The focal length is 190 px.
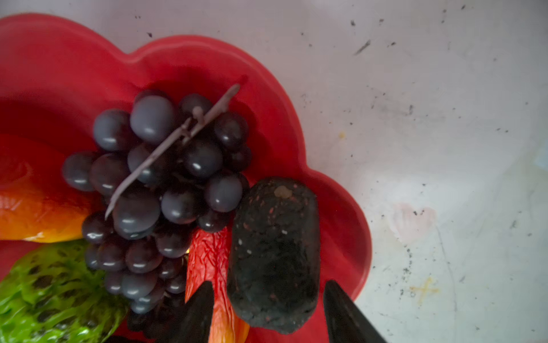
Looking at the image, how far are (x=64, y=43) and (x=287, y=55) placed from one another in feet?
0.353

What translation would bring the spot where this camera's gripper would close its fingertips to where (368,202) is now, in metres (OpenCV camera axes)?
(0.077, -0.035, 0.053)

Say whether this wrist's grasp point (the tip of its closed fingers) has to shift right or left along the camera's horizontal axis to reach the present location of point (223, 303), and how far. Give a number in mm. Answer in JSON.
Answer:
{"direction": "left", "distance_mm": 27}

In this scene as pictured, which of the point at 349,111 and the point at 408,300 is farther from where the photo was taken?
the point at 408,300

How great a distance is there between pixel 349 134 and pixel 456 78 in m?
0.072

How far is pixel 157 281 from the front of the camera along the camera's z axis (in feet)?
0.386

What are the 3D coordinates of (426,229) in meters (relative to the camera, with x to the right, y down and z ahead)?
(0.126, 0.035, 0.152)

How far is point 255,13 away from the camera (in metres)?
0.116

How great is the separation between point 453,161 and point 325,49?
117 mm

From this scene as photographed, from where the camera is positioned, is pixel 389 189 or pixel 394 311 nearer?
pixel 389 189

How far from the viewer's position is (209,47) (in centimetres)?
7.6

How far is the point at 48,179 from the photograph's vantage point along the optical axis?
101 mm

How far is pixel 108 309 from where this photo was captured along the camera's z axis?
11.9 cm

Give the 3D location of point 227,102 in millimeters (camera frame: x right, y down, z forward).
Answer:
(-18, -33, 85)

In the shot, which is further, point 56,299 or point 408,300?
point 408,300

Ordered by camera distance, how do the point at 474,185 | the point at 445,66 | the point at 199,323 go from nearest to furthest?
the point at 199,323 < the point at 445,66 < the point at 474,185

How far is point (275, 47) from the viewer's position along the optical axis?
120 mm

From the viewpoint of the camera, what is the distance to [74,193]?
10.9 centimetres

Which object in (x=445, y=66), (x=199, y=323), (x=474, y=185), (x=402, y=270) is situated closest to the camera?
(x=199, y=323)

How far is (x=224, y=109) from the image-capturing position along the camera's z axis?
89 mm

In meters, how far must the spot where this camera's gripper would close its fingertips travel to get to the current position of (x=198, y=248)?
0.047

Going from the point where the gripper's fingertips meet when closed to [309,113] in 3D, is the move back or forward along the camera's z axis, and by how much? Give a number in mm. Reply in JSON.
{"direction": "forward", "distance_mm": 36}

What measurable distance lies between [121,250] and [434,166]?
0.209 m

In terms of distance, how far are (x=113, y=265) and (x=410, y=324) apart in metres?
0.244

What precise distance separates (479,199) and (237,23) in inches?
8.18

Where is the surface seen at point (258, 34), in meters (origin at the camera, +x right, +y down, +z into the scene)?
(-0.006, -0.085, 0.119)

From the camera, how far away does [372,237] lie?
0.156m
